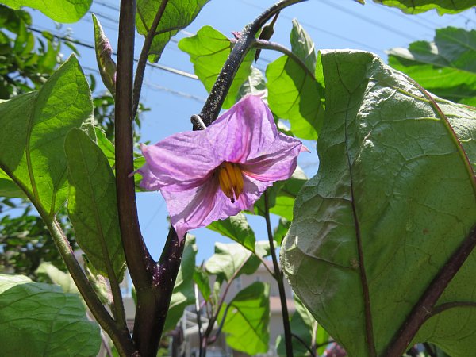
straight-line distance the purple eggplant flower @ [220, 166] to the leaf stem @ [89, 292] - 0.06 meters.
